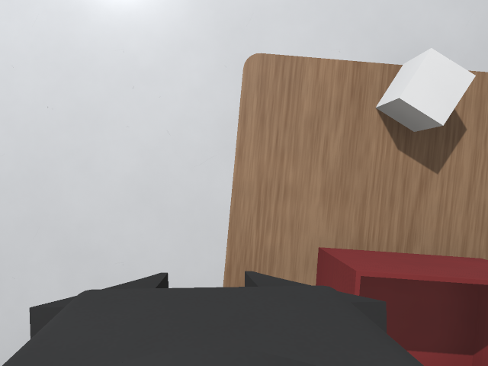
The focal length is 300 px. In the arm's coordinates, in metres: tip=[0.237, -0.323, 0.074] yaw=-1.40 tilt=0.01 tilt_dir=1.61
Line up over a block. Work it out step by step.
Block: pixel (425, 91)
Going straight down, the gripper lands at: (206, 233)
Gap right in the image ≈ 0.188 m
Gap up in the image ≈ 0.125 m
Image right, in the arm's axes = (cos(yaw), sin(yaw)) = (cos(-1.40), sin(-1.40)) = (0.170, -0.985)
Image up, in the arm's axes = (-sin(yaw), cos(yaw)) = (0.985, 0.170)
Move = gap right × image right + gap up × image up = 0.188 × (0.170, -0.985) + 0.125 × (0.985, 0.170) = (0.155, -0.164) m
Target = tip + move = (0.237, -0.323) + (0.155, -0.164) = (0.392, -0.487) m
Distance to move = √(0.155² + (-0.164)²) = 0.226 m
Lined up already (within 0.02 m)? 0.226 ≥ 0.02, so no
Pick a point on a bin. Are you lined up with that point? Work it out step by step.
Bin: pixel (438, 307)
Going straight down, the gripper lands at: (206, 233)
Gap right in the image ≈ 0.223 m
Gap up in the image ≈ -0.075 m
Image right, in the arm's axes = (cos(yaw), sin(yaw)) = (cos(-1.40), sin(-1.40)) = (0.170, -0.985)
Image up, in the arm's axes = (-sin(yaw), cos(yaw)) = (0.985, 0.170)
Move = gap right × image right + gap up × image up = 0.223 × (0.170, -0.985) + (-0.075) × (0.985, 0.170) = (-0.036, -0.232) m
Target = tip + move = (0.237, -0.323) + (-0.036, -0.232) = (0.201, -0.555) m
Distance to move = √((-0.036)² + (-0.232)²) = 0.235 m
Lined up (within 0.02 m)? 0.235 ≥ 0.02, so no
